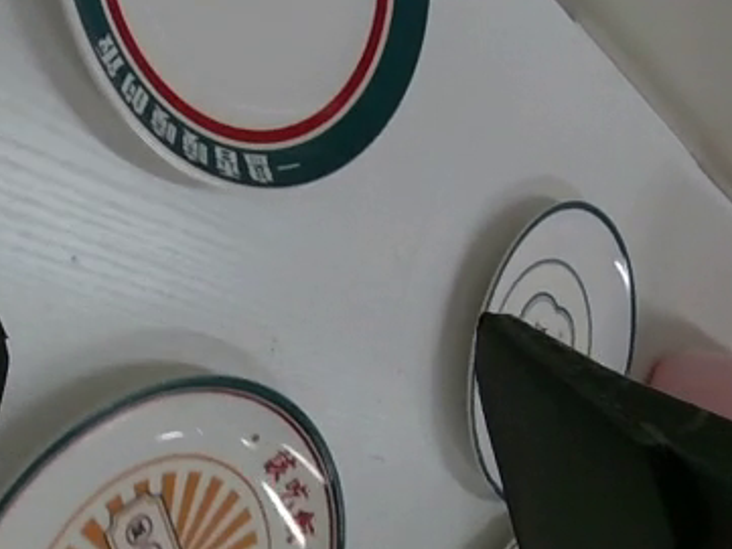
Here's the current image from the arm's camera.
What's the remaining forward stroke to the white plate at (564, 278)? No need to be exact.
20 cm
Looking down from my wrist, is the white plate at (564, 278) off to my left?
no
